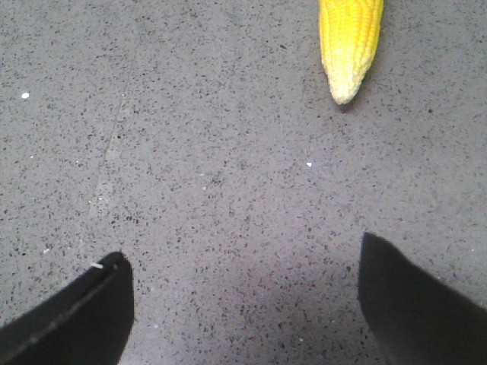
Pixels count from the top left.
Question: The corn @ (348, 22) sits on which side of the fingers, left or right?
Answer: Right

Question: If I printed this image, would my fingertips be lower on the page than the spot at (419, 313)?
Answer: No

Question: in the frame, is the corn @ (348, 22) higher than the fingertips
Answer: Yes

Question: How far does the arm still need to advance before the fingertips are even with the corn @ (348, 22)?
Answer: ~20.0 centimeters

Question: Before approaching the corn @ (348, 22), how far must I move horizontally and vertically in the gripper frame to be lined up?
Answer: 7.4 centimeters right; 7.8 centimeters up

